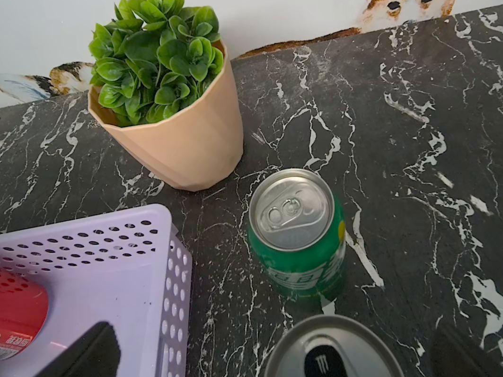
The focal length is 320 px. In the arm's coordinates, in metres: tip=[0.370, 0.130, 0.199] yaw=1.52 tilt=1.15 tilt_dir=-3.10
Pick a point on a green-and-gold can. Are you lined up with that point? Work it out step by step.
Green-and-gold can: pixel (295, 232)
Going straight down, the gripper lands at: (297, 362)
Gap right in the image ≈ -0.003 m
Gap up in the image ≈ 0.068 m
Image right, in the arm's axes = (cos(yaw), sin(yaw)) = (cos(1.52), sin(1.52)) = (0.051, 0.999)
Image up, in the arm's axes = (-sin(yaw), cos(yaw)) = (-0.999, 0.051)
Move = gap right × image right + gap up × image up = -0.003 × (0.051, 0.999) + 0.068 × (-0.999, 0.051) = (-0.068, 0.000) m
Goal = tip + move = (0.370, 0.130) + (-0.068, 0.000) = (0.302, 0.130) m
Length of the move = √((-0.068)² + 0.000²) = 0.068 m
Lined up (within 0.02 m)? 0.068 ≥ 0.02, so no
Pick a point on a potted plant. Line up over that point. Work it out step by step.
Potted plant: pixel (163, 94)
Going straight down, the gripper lands at: (297, 362)
Gap right in the image ≈ -0.110 m
Gap up in the image ≈ 0.186 m
Image right, in the arm's axes = (cos(yaw), sin(yaw)) = (cos(1.52), sin(1.52)) = (0.051, 0.999)
Image up, in the arm's axes = (-sin(yaw), cos(yaw)) = (-0.999, 0.051)
Move = gap right × image right + gap up × image up = -0.110 × (0.051, 0.999) + 0.186 × (-0.999, 0.051) = (-0.191, -0.100) m
Goal = tip + move = (0.370, 0.130) + (-0.191, -0.100) = (0.179, 0.030) m
Length of the move = √((-0.191)² + (-0.100)²) = 0.216 m
Already lined up (within 0.02 m)? 0.216 ≥ 0.02, so no
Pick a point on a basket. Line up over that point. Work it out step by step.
Basket: pixel (112, 263)
Going straight down, the gripper lands at: (297, 362)
Gap right in the image ≈ -0.205 m
Gap up in the image ≈ 0.102 m
Image right, in the arm's axes = (cos(yaw), sin(yaw)) = (cos(1.52), sin(1.52)) = (0.051, 0.999)
Image up, in the arm's axes = (-sin(yaw), cos(yaw)) = (-0.999, 0.051)
Move = gap right × image right + gap up × image up = -0.205 × (0.051, 0.999) + 0.102 × (-0.999, 0.051) = (-0.112, -0.200) m
Goal = tip + move = (0.370, 0.130) + (-0.112, -0.200) = (0.258, -0.070) m
Length of the move = √((-0.112)² + (-0.200)²) = 0.229 m
Already lined up (within 0.02 m)? 0.229 ≥ 0.02, so no
